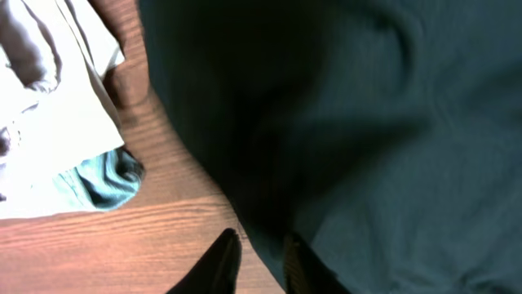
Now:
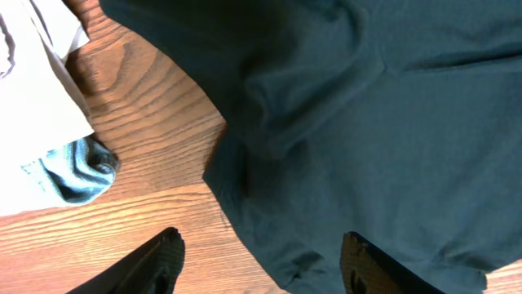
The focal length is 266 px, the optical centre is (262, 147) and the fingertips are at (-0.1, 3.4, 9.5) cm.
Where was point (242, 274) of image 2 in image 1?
[256, 286]
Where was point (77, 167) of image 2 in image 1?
[106, 175]
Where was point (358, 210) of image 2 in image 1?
[377, 239]
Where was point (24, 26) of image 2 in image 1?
[71, 47]
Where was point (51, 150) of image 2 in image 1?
[86, 160]
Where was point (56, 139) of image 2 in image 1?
[91, 149]
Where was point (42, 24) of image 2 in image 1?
[86, 45]
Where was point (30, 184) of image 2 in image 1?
[64, 189]
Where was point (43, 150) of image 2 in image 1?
[79, 160]
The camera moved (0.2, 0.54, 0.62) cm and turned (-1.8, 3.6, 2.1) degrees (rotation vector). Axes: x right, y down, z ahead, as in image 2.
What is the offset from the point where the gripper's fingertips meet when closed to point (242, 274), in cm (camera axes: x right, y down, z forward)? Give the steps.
In image 1: (256, 286)
Lens distortion: small
Corrected for the turn = (256, 286) rotated by (1.8, -3.6, -2.1) degrees = (244, 276)
Shift in x = 244 - 242 = 2 px, too small to triangulate
Depth by eye ~ 29.7 cm
Right of the camera = (x - centre x) * depth / focal length = (242 - 262) * 29.7 / 266 = -2.2 cm
Down from the camera = (y - centre y) * depth / focal length = (274 - 147) * 29.7 / 266 = 14.2 cm
From the fingertips = (right, down, depth) - fingertips = (-2.2, 14.2, 29.7) - (-0.1, 3.4, 9.5) = (-2.1, 10.8, 20.2) cm
Between the fingers? no
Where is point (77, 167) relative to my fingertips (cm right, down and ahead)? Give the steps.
In image 1: (106, 175)
Lens distortion: small
Corrected for the turn = (106, 175) rotated by (1.8, -3.6, -2.1) degrees = (84, 174)
Shift in x = 84 - 77 = 7 px, too small to triangulate
Depth by eye ~ 19.3 cm
Right of the camera ~ -13.6 cm
Down from the camera ~ 1.5 cm
From the fingertips = (right, down, depth) - fingertips = (-13.6, 1.5, 19.3) - (-0.1, 3.4, 9.5) = (-13.5, -1.9, 9.8) cm
Between the fingers? no
